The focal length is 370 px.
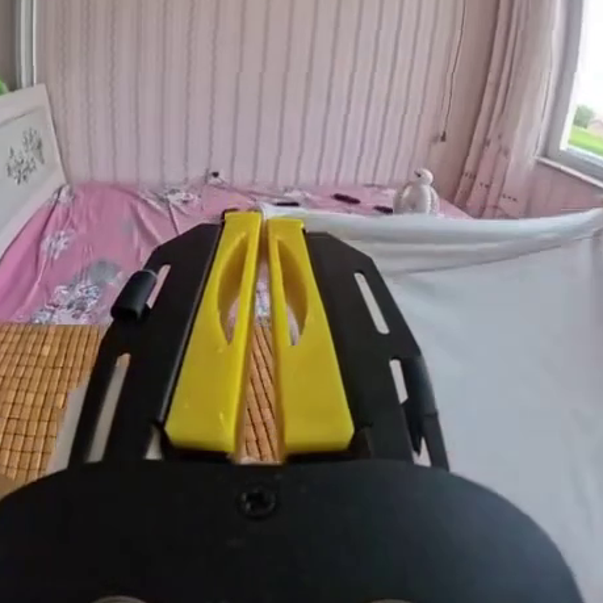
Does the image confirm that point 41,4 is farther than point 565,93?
No

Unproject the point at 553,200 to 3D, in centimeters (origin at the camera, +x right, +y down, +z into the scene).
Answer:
(171.3, -57.9, 212.4)

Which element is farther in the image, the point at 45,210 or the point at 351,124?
the point at 351,124

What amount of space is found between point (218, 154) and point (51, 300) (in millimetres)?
1360

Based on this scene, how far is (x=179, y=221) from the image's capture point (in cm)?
166.6

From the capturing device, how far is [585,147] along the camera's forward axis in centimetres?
199.5

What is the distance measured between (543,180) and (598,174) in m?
0.393

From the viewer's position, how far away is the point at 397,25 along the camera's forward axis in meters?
1.868

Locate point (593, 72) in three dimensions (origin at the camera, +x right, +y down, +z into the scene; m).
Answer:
(2.059, -1.385, 1.755)

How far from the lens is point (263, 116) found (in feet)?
6.533

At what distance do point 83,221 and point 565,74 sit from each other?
123.32 inches

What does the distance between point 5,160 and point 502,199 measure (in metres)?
2.875

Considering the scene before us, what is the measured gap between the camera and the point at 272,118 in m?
2.014

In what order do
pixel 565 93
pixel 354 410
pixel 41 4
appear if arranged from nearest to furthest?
pixel 354 410, pixel 41 4, pixel 565 93

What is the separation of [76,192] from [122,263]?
824 millimetres

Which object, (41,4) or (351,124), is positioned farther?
(351,124)

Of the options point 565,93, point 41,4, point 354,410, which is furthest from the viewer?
point 565,93

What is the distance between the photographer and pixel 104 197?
1.744 metres

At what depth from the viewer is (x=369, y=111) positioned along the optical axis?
2163 millimetres

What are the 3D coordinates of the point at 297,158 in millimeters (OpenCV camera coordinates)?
(-17, -888, 2207)

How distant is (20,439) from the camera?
0.691 meters

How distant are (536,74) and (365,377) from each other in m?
2.743

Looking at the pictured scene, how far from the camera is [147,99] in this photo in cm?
172.9
